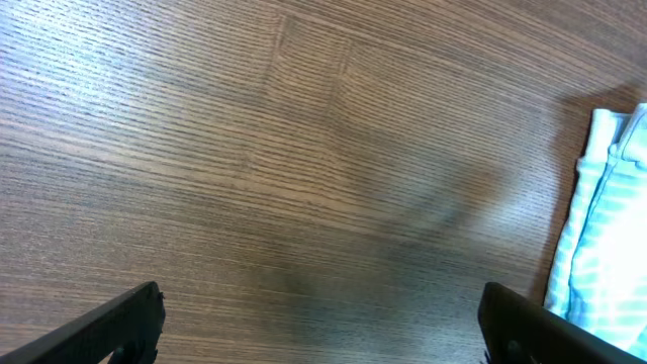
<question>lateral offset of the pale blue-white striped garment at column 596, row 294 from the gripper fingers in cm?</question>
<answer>20.6 centimetres right</answer>
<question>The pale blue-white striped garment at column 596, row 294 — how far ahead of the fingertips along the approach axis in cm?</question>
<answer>roughly 11.2 centimetres</answer>
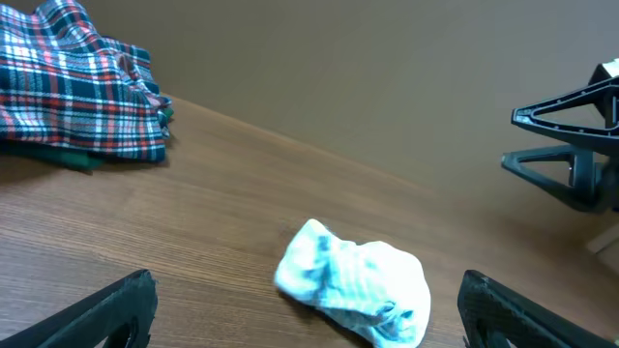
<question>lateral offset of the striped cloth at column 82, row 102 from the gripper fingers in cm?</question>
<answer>22.8 centimetres left</answer>
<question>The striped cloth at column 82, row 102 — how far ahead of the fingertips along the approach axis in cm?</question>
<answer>roughly 24.0 centimetres</answer>
